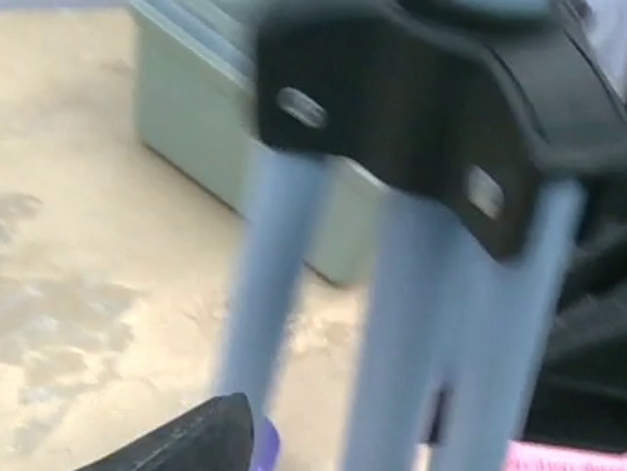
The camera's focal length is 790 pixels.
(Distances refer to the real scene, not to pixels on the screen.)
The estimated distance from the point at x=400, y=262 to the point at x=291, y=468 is 12.6 inches.
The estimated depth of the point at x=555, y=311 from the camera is 7.9 inches.
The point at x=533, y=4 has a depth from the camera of 4.4 inches.
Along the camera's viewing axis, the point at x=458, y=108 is 4.5 inches out.
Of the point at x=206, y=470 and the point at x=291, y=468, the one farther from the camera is the point at x=291, y=468.
